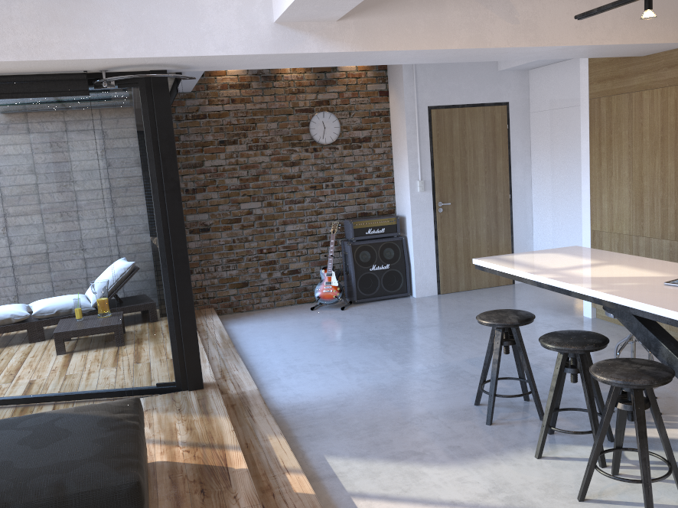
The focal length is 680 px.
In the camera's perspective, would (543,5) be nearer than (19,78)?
No

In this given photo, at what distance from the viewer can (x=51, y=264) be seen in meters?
4.42

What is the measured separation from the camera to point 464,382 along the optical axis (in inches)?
189

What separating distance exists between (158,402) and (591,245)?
13.3 ft

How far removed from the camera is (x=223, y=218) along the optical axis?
295 inches

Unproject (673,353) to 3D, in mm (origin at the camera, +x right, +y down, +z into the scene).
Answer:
(1682, 499, 3363)

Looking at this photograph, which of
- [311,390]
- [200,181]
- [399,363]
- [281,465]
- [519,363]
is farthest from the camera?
[200,181]

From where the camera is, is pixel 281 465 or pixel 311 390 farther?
pixel 311 390

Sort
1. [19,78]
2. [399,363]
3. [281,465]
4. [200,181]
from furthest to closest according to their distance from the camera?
[200,181] > [399,363] > [19,78] > [281,465]

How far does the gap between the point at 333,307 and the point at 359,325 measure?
958 millimetres

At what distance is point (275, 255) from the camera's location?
770 centimetres

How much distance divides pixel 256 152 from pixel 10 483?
5407 millimetres

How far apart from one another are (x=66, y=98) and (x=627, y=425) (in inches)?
154

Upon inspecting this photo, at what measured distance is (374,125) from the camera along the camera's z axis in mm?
7843

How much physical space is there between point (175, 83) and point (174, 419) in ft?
7.01

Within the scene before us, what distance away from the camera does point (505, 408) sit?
427cm

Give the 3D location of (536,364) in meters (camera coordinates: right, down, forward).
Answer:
(1.49, 0.84, 5.07)

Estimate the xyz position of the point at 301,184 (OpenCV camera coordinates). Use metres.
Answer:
(-0.43, -0.78, 7.68)

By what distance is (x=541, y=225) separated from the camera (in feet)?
25.8

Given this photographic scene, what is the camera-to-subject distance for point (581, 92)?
605 centimetres

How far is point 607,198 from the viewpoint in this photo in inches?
231

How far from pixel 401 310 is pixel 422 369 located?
78.3 inches

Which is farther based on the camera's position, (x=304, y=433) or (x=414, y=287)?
(x=414, y=287)
